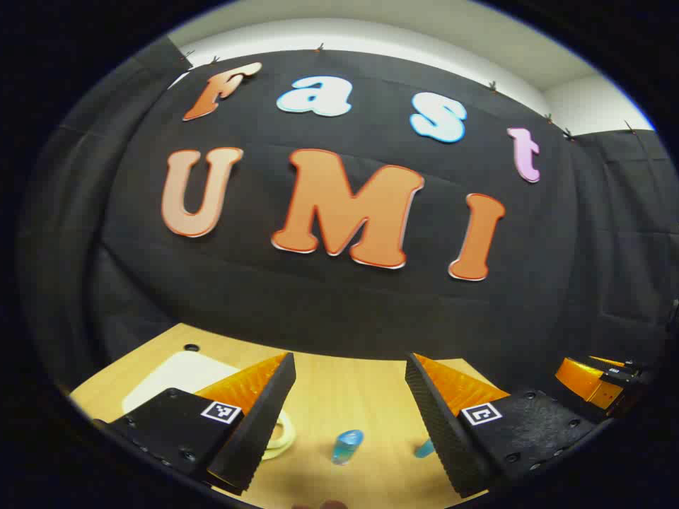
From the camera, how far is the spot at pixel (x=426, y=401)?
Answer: Around 90 mm.
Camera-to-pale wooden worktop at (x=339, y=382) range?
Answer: Around 561 mm.
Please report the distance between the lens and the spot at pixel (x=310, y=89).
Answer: Around 538 mm.
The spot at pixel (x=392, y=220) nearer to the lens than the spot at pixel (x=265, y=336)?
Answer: Yes.
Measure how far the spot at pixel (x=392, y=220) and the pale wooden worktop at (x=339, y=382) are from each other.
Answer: Around 537 mm.
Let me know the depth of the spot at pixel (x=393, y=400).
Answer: Around 460 mm.
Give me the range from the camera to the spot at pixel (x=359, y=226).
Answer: Around 558 mm.
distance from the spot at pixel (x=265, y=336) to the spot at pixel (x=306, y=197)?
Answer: Around 498 mm.
